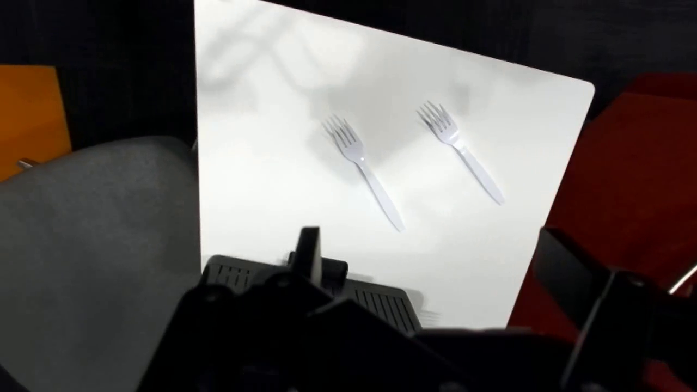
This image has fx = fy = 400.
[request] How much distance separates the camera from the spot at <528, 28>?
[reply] 116.3 centimeters.
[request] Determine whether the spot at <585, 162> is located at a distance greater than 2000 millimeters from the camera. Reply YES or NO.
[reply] NO.
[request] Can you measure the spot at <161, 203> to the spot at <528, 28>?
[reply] 108.9 centimeters.
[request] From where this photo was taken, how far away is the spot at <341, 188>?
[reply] 47.6 centimeters.
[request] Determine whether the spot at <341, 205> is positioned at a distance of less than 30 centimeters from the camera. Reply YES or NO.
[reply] NO.
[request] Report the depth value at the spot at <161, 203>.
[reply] 71.0 centimeters.
